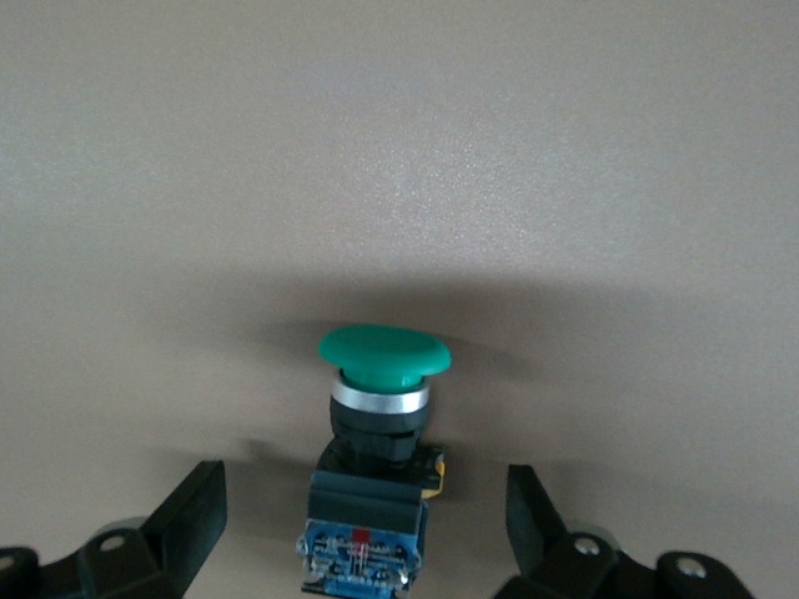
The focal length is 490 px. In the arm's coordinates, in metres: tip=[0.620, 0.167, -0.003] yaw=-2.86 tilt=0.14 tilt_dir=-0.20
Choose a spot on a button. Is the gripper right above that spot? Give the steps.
Button: at (378, 431)
Where the gripper would land: (370, 477)
Error right in the image ≈ 0.008 m
Error up in the image ≈ 0.025 m
Image right, in the arm's axes = (cos(yaw), sin(yaw)) = (cos(-2.86), sin(-2.86)) = (-0.961, -0.278)
Image up, in the arm's axes = (-sin(yaw), cos(yaw)) = (0.278, -0.961)
Move = error right * image right + error up * image up = 0.008 * (-0.961, -0.278) + 0.025 * (0.278, -0.961) = (-0.001, -0.026) m
New position = tip + move = (0.620, 0.167) + (-0.001, -0.026) = (0.619, 0.141) m
Length of the move = sqrt((-0.001)^2 + (-0.026)^2) = 0.026 m
Lined up (within 0.02 m)? 0.026 >= 0.02, so no
